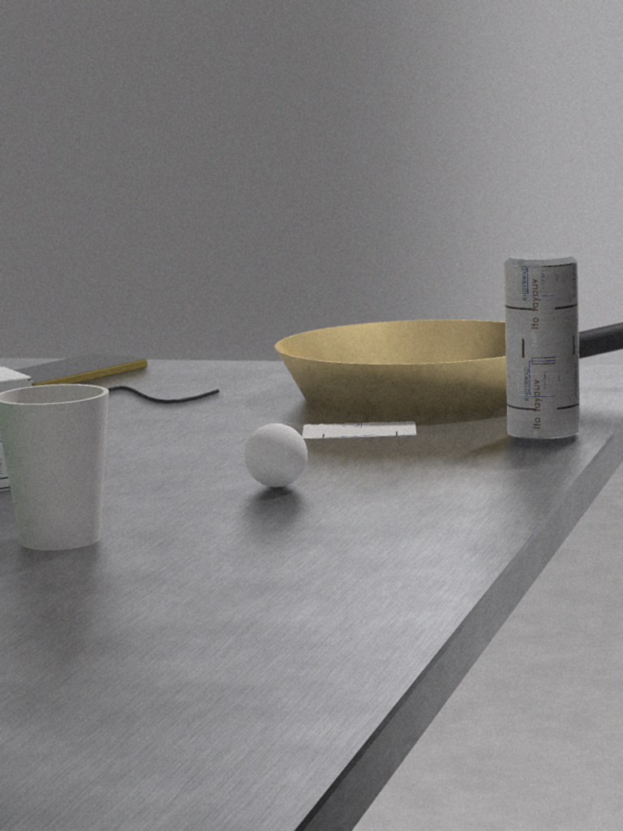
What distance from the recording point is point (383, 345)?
1.826 metres

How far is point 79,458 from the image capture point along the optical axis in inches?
48.92

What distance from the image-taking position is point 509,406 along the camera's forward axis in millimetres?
1523

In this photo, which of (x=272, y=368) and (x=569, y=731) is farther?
(x=569, y=731)

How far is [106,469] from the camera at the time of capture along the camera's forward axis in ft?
4.857

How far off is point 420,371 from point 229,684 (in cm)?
65.7

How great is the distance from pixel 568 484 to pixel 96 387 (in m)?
0.323

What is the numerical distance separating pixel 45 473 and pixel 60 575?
75 millimetres

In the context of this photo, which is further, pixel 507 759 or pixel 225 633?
pixel 507 759

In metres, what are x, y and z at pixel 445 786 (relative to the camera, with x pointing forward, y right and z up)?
(2.820, 0.182, -0.504)

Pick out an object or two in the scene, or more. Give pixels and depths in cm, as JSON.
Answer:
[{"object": "card", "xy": [359, 430], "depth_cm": 158.2}, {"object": "phone", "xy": [82, 368], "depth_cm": 187.8}]

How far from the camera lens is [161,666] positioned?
3.333 feet

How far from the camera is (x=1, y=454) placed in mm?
1418

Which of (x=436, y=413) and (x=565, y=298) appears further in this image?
(x=436, y=413)

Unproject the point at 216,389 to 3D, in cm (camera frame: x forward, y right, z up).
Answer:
(177.1, -8.1, 2.2)

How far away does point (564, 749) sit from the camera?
9.664 feet

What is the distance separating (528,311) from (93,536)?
0.396 m

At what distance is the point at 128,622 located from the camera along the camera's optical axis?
1.094 meters
